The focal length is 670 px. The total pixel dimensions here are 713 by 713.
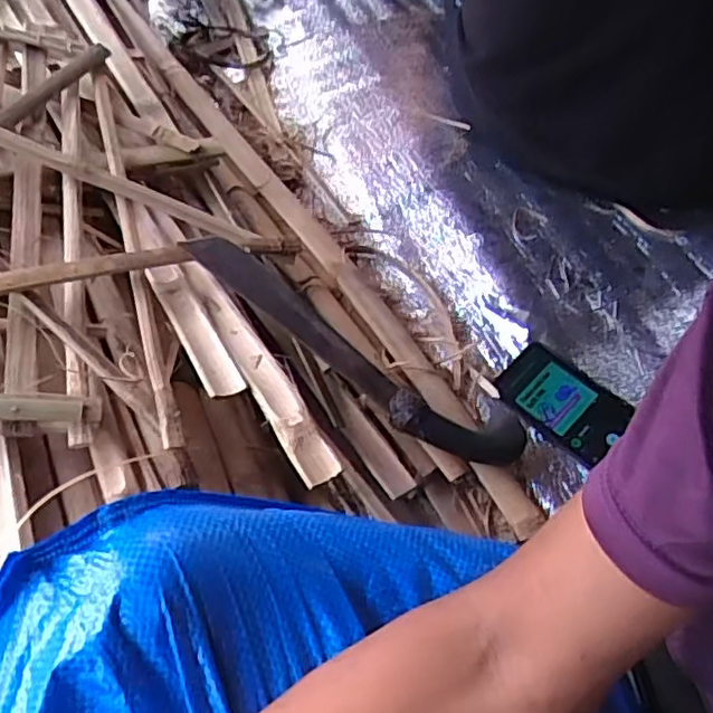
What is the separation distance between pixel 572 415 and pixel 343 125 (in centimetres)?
50.8

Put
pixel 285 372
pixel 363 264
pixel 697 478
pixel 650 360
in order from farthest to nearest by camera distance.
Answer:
pixel 363 264
pixel 650 360
pixel 285 372
pixel 697 478

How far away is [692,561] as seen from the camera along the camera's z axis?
26.2 centimetres

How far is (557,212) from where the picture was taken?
846 millimetres

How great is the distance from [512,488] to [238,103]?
2.197ft

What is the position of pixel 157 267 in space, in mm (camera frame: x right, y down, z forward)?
(-185, -83, 626)

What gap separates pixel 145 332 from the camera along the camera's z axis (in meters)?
0.57

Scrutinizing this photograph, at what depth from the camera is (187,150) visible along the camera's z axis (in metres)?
0.73

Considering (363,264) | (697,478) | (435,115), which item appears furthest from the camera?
(435,115)

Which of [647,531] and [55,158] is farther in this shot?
[55,158]

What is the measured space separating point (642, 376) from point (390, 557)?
423mm

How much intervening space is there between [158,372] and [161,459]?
0.07 metres

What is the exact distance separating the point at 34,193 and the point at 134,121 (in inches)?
5.96

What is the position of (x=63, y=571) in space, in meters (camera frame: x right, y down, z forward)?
(-0.159, 0.117, 0.366)

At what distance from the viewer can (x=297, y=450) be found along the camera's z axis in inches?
21.51

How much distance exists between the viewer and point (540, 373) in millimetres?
701

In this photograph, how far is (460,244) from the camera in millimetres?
809

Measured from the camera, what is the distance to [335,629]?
0.37 m

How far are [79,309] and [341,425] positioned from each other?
24.8 centimetres

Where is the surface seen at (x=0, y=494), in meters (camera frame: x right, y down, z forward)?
(-0.258, 0.100, 0.489)

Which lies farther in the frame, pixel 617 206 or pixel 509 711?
pixel 617 206

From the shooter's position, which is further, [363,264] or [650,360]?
[363,264]

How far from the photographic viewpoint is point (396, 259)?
32.28 inches
